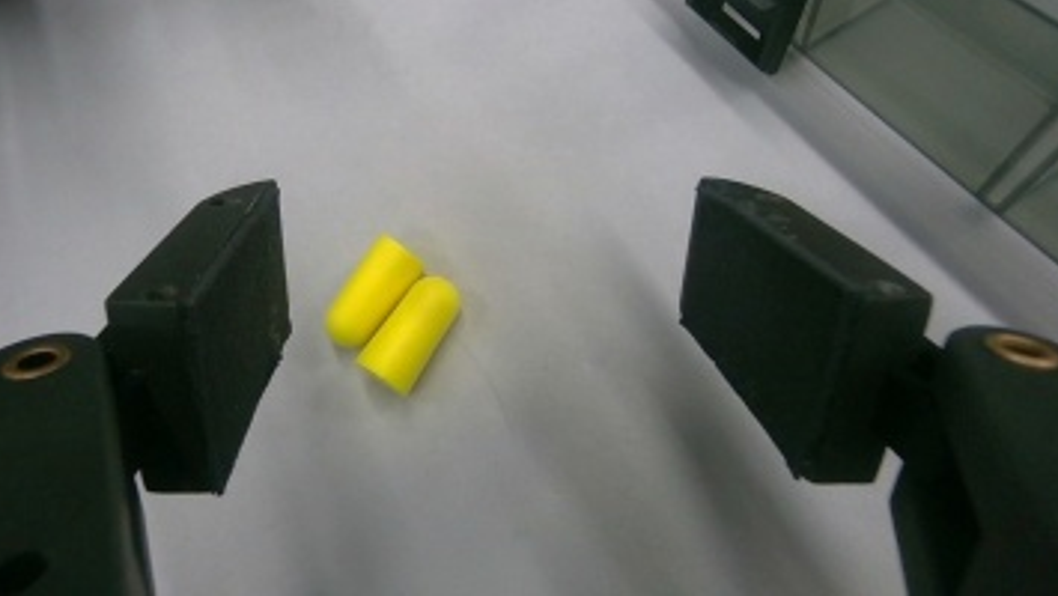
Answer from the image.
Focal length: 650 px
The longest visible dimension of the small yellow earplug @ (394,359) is 2.3 cm.
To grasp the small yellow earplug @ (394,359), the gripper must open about 1.1 cm.
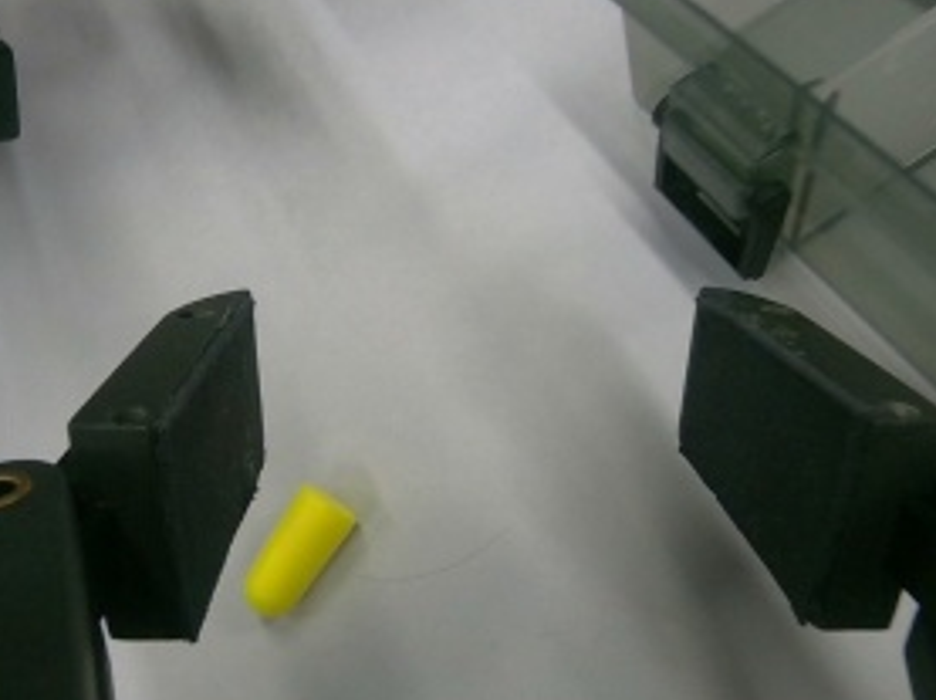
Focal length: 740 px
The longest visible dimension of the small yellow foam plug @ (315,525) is 2.4 cm.
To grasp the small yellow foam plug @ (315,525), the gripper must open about 1.0 cm.
